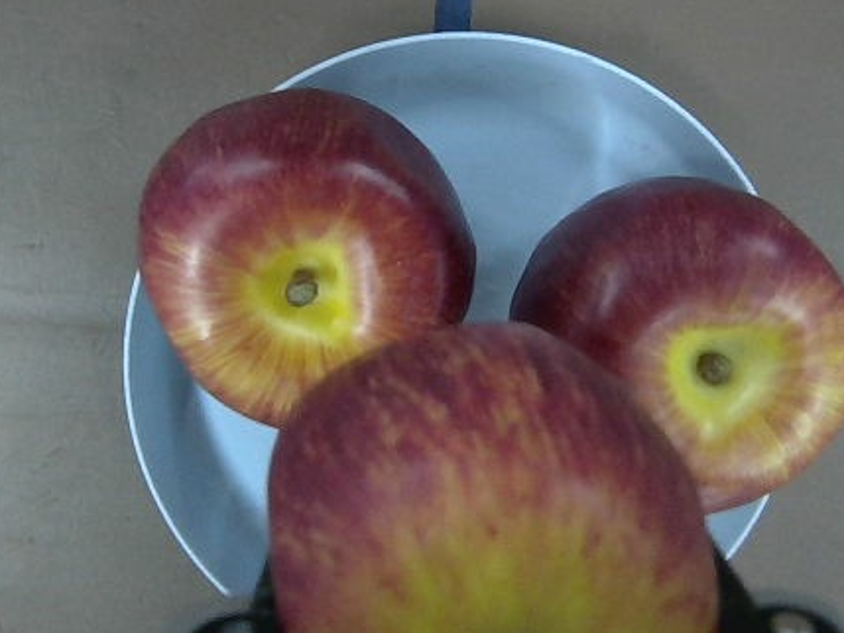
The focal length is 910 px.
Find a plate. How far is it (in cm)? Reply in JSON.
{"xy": [534, 124], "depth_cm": 24.8}
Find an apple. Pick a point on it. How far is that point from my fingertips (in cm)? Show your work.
Where the fingertips would meet: at (485, 545), depth ≈ 16.0 cm
Apple: at (305, 242), depth ≈ 19.0 cm
Ahead = object depth − fingertip depth = 19.0 − 16.0 = 3.0 cm
Right of the fingertips ≈ -3.5 cm
Down from the fingertips ≈ -5.2 cm
Straight-line distance = √(ahead² + right² + down²) = √(3.0² + (-3.5)² + (-5.2)²) = 6.9 cm
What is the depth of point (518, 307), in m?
0.22
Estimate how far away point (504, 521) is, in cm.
11.8
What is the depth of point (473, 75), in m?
0.24
